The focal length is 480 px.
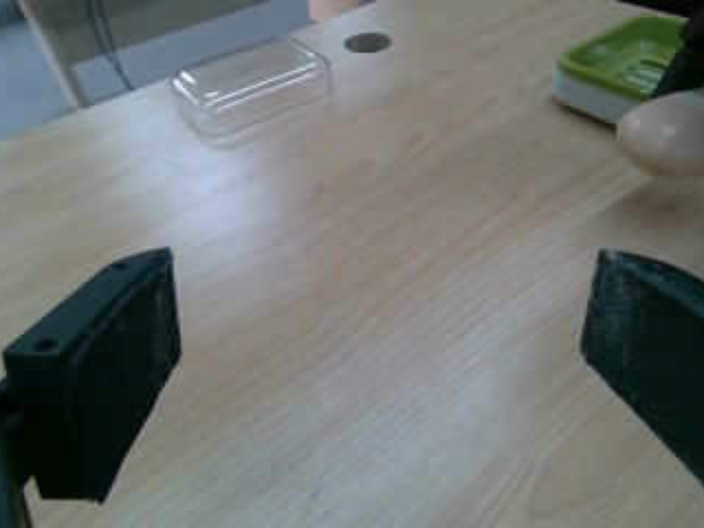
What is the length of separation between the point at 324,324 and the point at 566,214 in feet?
0.55

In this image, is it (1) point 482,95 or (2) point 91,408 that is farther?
(1) point 482,95

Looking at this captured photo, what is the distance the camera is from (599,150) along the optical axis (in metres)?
0.34

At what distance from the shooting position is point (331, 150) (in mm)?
364

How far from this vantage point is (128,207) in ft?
1.10

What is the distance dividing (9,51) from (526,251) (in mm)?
3180

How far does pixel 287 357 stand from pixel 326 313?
33mm

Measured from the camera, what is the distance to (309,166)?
1.158 feet

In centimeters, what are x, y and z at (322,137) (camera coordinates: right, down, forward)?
(-2.4, -10.0, 37.7)

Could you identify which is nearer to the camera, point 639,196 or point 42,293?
point 42,293

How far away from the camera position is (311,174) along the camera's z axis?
0.35 meters

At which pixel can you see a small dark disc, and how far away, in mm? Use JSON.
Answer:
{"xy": [368, 42], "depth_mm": 488}

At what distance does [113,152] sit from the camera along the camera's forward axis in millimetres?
385

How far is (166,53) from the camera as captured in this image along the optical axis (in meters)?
2.04

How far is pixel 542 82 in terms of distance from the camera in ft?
1.35

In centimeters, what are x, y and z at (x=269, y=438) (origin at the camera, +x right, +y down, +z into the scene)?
(-3.8, 7.9, 21.5)

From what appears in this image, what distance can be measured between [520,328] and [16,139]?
0.45 meters

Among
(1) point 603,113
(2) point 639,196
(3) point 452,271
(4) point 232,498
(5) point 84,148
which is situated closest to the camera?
(4) point 232,498

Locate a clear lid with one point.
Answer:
(249, 84)
